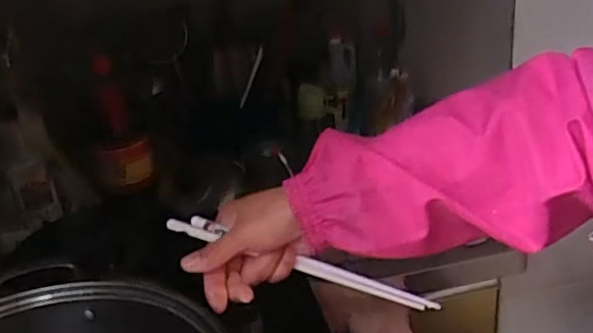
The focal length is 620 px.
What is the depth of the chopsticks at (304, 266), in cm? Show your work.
Endpoints: (169, 218), (441, 307)
Actual size ≈ 24.4 cm
Size in pixels = √((441 − 169)² + (307 − 218)²) = 286 px
Depth = focal length × actual size / size in pixels = 620 × 24.4 / 286 = 52.9 cm
